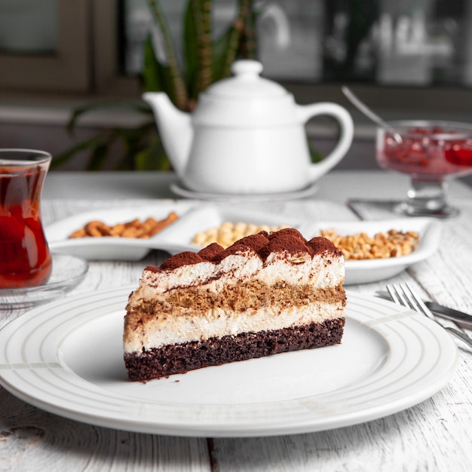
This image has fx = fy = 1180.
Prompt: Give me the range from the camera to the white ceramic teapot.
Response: Maybe 44.2 inches.

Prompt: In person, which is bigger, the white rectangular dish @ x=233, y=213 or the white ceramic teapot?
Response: The white rectangular dish is physically larger.

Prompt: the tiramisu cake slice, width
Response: Best guess: 2.9 inches.

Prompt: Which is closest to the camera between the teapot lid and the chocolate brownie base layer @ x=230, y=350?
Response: The chocolate brownie base layer.

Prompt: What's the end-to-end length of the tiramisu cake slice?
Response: around 5.6 inches

